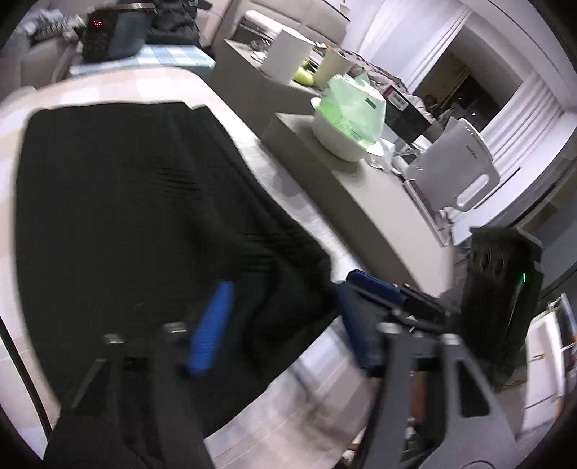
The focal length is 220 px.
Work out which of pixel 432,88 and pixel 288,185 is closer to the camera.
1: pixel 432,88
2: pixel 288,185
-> 2
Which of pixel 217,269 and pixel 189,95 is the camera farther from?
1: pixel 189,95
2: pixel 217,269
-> 1
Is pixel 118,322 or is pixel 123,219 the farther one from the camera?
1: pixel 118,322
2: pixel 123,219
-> 2
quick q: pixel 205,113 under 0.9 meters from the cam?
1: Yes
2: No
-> 1
